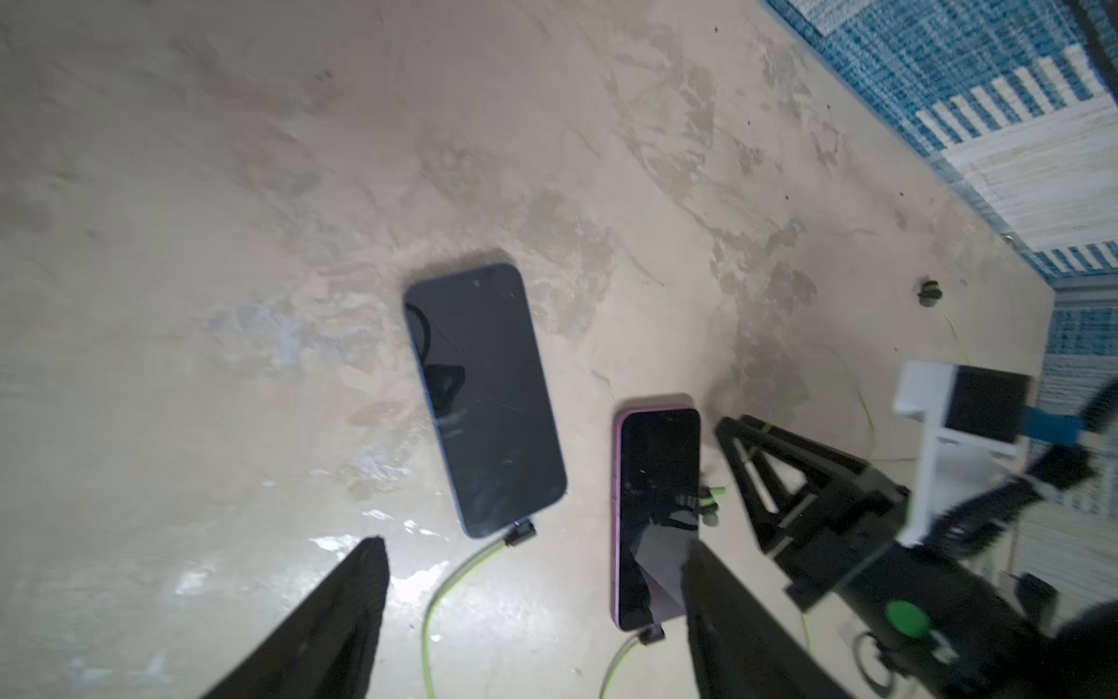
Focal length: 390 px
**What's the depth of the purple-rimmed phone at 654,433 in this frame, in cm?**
27.5 cm

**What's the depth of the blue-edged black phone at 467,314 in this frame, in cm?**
22.3 cm

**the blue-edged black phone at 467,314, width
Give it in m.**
0.069 m

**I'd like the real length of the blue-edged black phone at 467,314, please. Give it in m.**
0.143 m

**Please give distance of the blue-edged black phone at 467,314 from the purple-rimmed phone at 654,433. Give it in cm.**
15.2 cm

